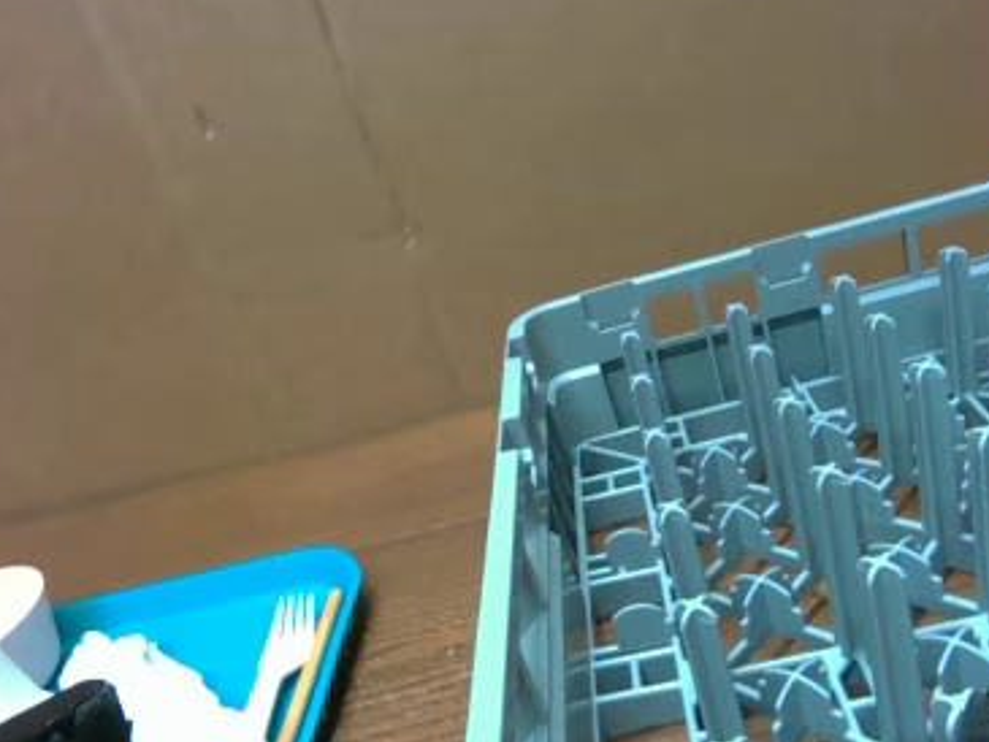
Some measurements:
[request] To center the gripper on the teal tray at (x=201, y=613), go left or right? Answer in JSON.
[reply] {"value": "left"}
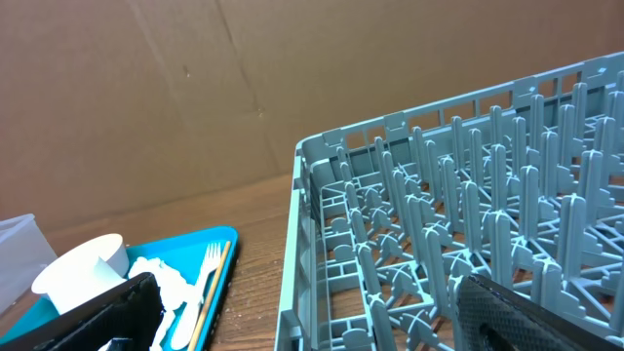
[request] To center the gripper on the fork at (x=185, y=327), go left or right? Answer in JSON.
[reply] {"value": "left"}
